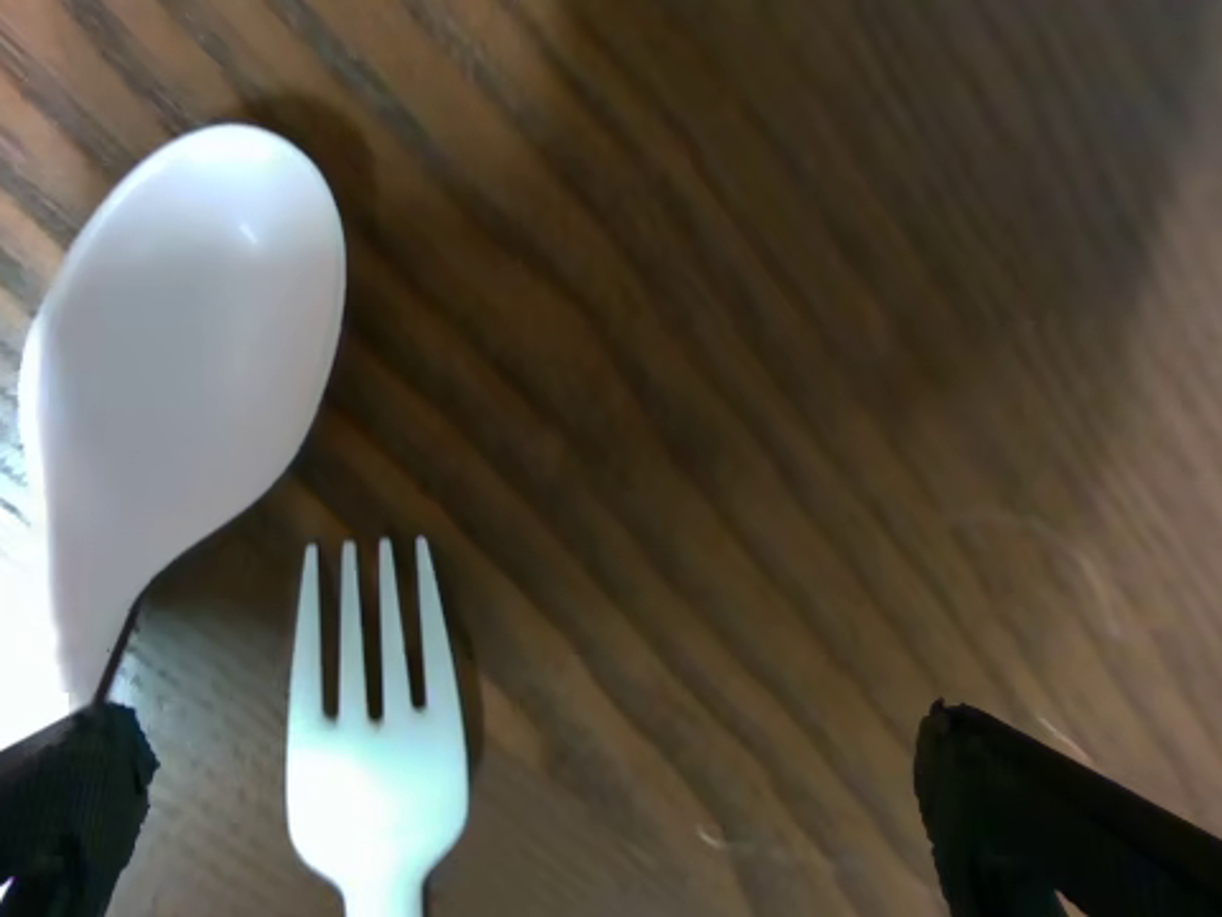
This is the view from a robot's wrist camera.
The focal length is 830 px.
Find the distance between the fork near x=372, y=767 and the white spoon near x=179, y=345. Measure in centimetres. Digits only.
6.6

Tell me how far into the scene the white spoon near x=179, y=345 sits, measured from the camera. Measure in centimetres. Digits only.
10.1

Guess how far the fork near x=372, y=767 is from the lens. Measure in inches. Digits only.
4.8

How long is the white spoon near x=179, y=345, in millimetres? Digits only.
68

